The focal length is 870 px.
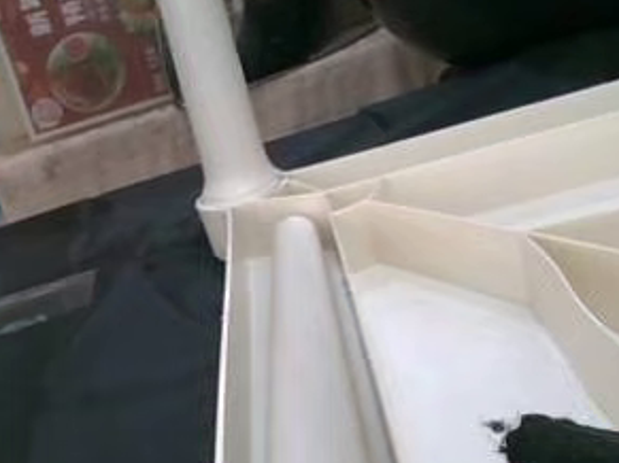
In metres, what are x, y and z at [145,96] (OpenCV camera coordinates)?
(-0.190, -0.155, 1.015)

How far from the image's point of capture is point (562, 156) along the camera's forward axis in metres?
0.448

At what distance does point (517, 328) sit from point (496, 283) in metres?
0.034

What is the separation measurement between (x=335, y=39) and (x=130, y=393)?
30.06 inches

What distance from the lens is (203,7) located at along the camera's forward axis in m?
0.453

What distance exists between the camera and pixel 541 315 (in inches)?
13.04

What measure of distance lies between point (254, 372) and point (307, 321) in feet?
0.094

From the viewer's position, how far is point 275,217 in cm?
46.7

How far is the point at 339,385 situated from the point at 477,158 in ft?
0.644

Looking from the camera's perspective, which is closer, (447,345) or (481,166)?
(447,345)

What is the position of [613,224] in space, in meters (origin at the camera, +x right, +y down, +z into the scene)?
(0.111, -0.002, 0.339)

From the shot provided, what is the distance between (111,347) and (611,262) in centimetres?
23.4

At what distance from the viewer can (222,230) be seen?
48.2cm

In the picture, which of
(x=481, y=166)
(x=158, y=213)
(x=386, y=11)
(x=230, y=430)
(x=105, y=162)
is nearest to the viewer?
(x=230, y=430)

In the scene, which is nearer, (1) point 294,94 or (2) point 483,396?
(2) point 483,396

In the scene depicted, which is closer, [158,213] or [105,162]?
[158,213]

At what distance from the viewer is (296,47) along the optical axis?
1.038 m

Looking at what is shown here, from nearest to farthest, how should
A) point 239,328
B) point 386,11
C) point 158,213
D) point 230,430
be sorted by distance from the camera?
1. point 230,430
2. point 239,328
3. point 158,213
4. point 386,11

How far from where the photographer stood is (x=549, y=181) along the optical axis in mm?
450

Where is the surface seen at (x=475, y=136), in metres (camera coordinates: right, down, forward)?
(0.087, -0.049, 0.486)

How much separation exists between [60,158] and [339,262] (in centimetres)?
63.9

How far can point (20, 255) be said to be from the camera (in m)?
0.618

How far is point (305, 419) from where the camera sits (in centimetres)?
27.2
